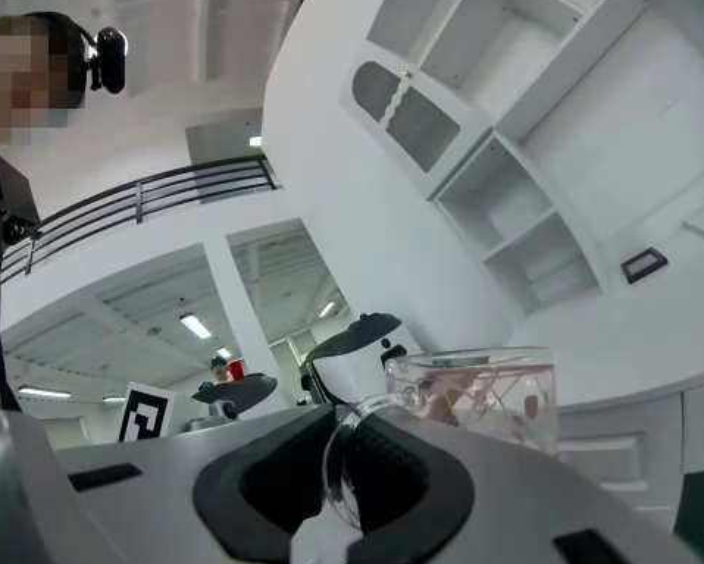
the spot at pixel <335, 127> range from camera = 137 cm
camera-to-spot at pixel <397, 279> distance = 138 cm
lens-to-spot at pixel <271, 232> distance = 220 cm
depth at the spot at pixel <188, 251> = 172 cm
